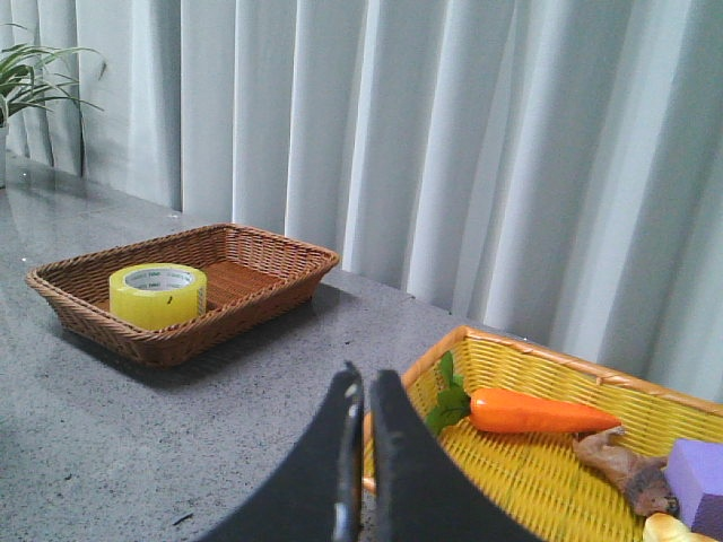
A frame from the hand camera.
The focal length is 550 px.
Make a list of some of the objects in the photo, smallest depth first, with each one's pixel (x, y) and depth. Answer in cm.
purple box: [694, 472], 42.8 cm
brown plush toy: [641, 479], 46.2 cm
yellow basket: [538, 479], 48.5 cm
orange carrot: [490, 410], 52.6 cm
yellow tape roll: [150, 296], 62.6 cm
brown wicker basket: [255, 276], 84.0 cm
green potted plant: [28, 78], 126.7 cm

